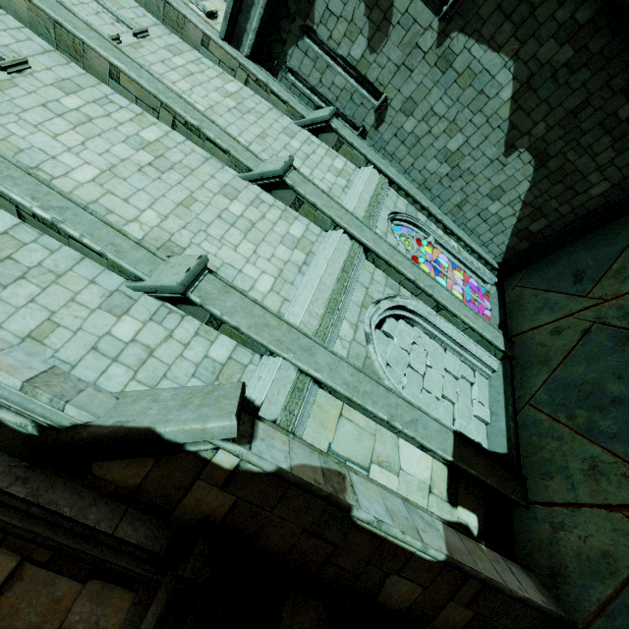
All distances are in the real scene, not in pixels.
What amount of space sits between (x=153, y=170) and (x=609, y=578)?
953cm

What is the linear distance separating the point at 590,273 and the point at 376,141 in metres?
6.31

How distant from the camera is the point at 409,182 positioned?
9180 millimetres

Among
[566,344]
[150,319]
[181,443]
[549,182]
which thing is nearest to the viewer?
[181,443]

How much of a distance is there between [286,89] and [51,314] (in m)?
7.93

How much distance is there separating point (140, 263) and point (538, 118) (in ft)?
29.1

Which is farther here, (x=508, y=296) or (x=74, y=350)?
(x=508, y=296)

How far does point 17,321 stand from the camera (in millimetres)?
3662

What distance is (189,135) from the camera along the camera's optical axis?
20.6 feet

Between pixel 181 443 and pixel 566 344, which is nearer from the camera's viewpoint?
pixel 181 443

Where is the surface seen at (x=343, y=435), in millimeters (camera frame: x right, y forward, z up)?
(446, 4836, -1866)

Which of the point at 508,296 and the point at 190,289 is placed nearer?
the point at 190,289

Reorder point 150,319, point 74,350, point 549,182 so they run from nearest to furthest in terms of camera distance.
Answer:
point 74,350, point 150,319, point 549,182

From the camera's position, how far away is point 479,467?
559cm

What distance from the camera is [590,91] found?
658 centimetres

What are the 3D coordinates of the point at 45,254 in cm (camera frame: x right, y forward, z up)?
(-355, 415, 80)

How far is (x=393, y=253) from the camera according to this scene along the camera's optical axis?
7156 mm

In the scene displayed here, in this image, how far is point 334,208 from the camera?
6738mm

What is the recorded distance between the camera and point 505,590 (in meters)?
4.10

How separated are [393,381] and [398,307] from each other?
186 centimetres

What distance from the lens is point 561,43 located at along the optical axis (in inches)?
247

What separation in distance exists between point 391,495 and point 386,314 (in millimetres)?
3606

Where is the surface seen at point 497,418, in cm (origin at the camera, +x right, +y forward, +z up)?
(420, 721, -238)
